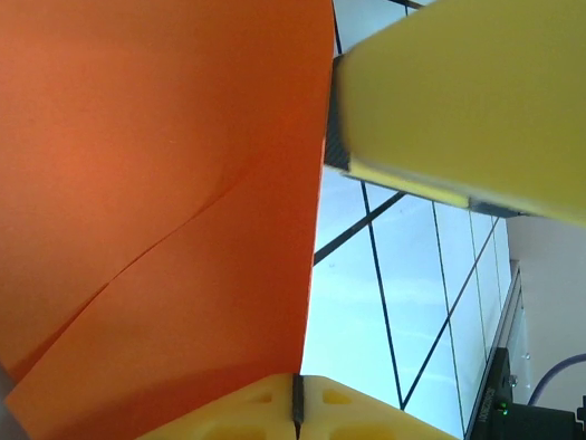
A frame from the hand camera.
Would the surface at [213, 250] be more than 0.04m from the camera in this shot?
yes
how far the surface at [265, 419] from the surface at [54, 16]
Measure in m. Reply in plain English.
The 3D distance between the surface at [265, 419] and the surface at [54, 16] comes to 0.08m.
Quick one: the surface at [445, 430] nearer the lens than the surface at [54, 16]?
no
